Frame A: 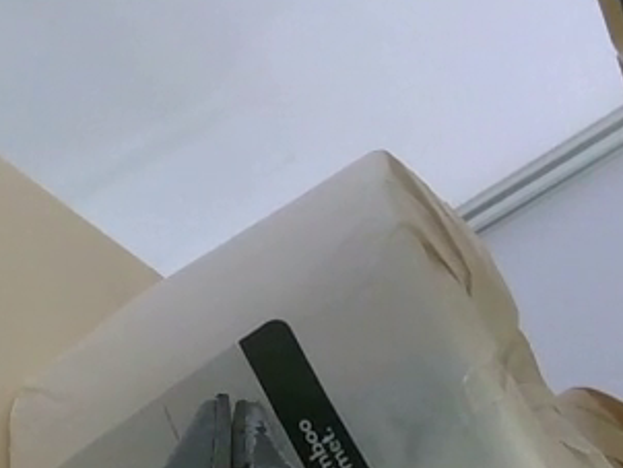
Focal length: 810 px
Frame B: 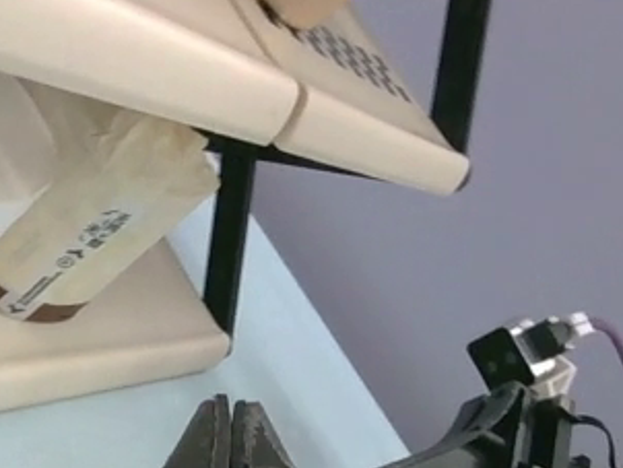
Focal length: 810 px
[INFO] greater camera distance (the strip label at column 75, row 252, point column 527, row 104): Point column 527, row 104
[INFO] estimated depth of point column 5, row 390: 379 mm
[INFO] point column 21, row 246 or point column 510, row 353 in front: Point column 21, row 246
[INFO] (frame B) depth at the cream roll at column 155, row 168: 361 mm
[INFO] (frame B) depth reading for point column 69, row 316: 431 mm
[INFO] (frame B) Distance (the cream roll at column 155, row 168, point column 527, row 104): 544 mm
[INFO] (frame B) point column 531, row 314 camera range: 816 mm
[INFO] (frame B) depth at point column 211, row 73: 247 mm
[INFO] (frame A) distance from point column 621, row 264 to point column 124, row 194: 494 mm
